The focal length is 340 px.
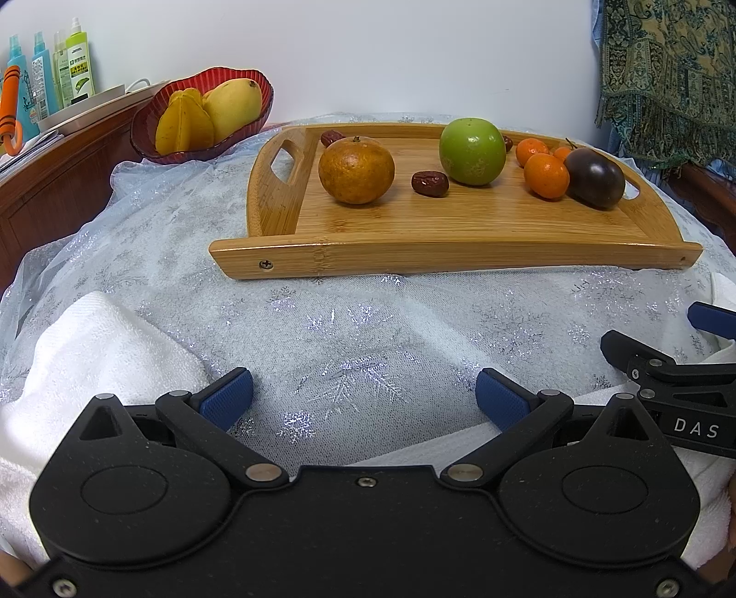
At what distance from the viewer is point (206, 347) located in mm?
162

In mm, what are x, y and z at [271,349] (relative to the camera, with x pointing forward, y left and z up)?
(162, 47, -29)

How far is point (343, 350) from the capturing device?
0.16 metres

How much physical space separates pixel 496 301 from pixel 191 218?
0.24 metres

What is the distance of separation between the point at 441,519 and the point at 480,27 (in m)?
0.75

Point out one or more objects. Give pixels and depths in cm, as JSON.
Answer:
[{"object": "bamboo tray", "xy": [460, 258], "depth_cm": 18.8}, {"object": "snowflake cloth", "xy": [368, 331], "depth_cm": 16.8}, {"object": "starfruit", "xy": [184, 122], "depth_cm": 32.5}]

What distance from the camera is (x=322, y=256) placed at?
0.18m

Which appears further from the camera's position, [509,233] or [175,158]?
[175,158]

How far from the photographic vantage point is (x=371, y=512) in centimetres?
5.0

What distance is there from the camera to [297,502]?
0.05 metres

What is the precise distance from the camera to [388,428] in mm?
134

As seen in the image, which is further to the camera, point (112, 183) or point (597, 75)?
point (597, 75)

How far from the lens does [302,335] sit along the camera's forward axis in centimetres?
16.7

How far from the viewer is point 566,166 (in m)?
0.26

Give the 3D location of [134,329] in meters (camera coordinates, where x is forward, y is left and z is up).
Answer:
(0.133, 0.108, -0.019)

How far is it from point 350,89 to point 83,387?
655mm

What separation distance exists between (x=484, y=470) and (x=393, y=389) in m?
0.09

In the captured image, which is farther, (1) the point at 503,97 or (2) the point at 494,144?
(1) the point at 503,97
